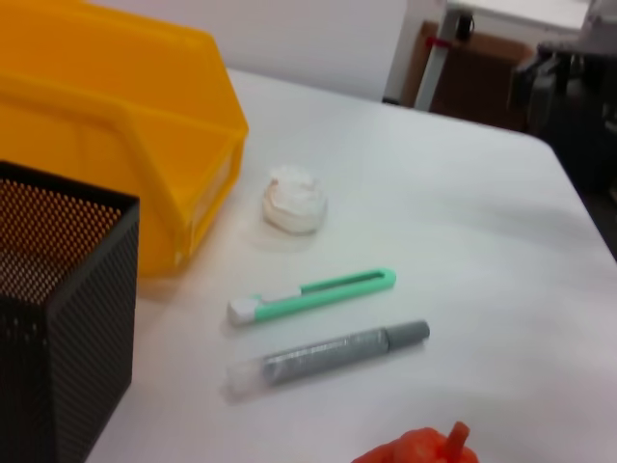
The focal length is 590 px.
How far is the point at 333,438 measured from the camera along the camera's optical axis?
29.9 centimetres

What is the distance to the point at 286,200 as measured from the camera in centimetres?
44.1

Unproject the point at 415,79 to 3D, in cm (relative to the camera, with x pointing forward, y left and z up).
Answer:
(242.7, -46.9, 63.7)

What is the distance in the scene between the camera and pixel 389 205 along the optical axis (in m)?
0.51

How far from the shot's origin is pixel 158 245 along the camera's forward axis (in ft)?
1.10

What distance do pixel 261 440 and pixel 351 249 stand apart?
0.611ft

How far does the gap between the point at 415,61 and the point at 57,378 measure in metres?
2.54

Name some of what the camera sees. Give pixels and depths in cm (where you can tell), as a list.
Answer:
- yellow bin (116,125): 29.6 cm
- grey glue stick (328,355): 32.9 cm
- white paper ball (294,201): 44.2 cm
- black mesh pen holder (58,318)
- green art knife (312,296): 37.6 cm

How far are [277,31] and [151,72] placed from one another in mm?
325

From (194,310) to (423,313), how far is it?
0.500 feet

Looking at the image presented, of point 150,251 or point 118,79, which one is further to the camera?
point 118,79

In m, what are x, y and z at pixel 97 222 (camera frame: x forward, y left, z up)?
(0.252, 0.087, 0.005)

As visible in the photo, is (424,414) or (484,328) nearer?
(424,414)

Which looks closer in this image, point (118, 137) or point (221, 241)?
point (118, 137)

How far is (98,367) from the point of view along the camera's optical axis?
0.814 feet

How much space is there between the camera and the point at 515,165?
2.071 ft

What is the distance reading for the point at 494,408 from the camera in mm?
337

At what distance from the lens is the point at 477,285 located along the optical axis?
435 millimetres
